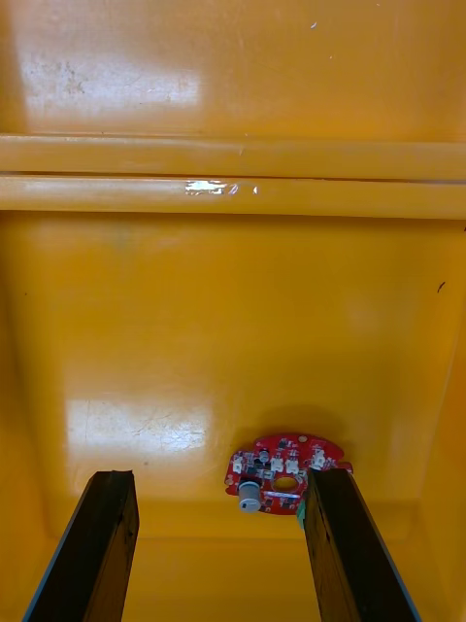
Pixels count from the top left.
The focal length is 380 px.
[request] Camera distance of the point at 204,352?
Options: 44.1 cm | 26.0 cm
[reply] 26.0 cm
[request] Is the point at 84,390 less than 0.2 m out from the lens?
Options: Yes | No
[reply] No
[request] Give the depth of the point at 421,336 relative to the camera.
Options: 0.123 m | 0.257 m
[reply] 0.257 m
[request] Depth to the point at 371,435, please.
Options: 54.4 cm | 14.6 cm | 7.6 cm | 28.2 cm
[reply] 28.2 cm
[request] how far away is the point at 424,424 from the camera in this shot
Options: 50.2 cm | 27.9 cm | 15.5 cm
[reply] 27.9 cm
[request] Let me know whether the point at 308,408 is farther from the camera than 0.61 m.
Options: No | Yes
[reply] No
